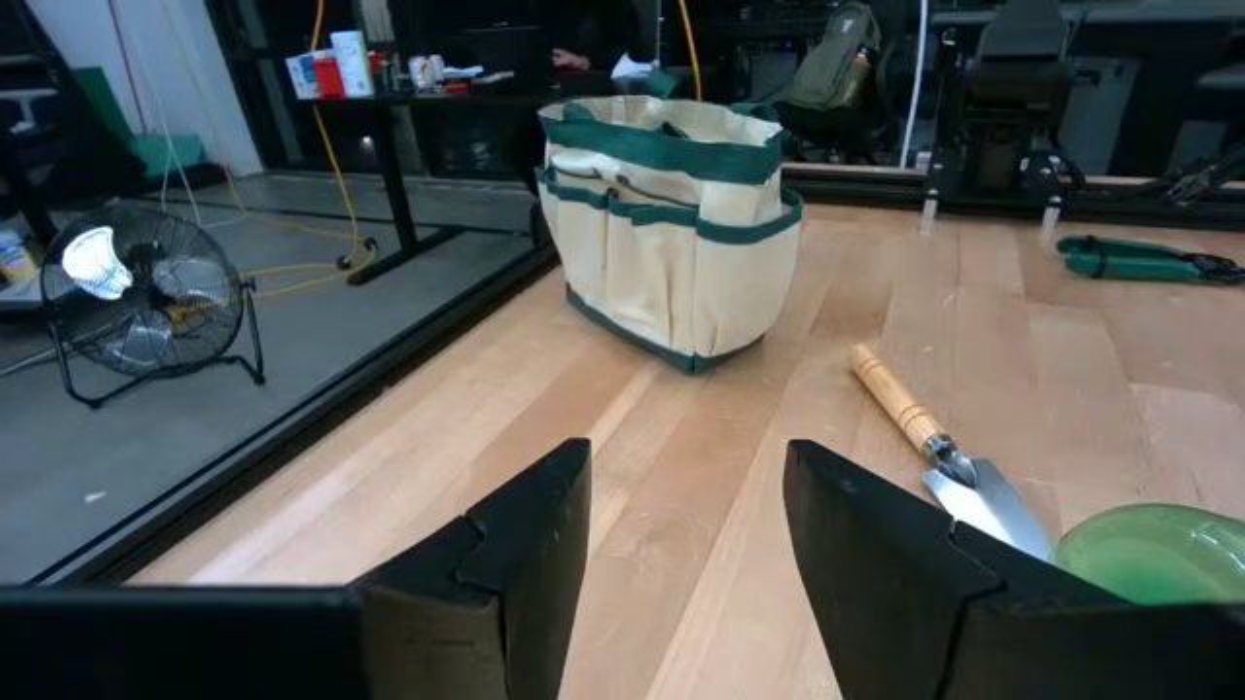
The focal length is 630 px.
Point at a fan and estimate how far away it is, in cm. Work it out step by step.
Pixel: (148, 302)
Opposite edges: (135, 206), (159, 376)
Apparent size = sqrt((159 - 135)**2 + (376 - 206)**2) = 172 px
True size ~ 51.2 cm
Depth = focal length * true size / apparent size = 630 * 51.2 / 172 = 187.5 cm
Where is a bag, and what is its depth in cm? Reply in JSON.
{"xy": [672, 216], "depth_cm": 35.7}
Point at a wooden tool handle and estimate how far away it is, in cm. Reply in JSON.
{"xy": [888, 389], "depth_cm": 34.7}
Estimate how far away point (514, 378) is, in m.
0.400
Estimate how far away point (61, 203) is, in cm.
265.8
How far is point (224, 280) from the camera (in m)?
1.841
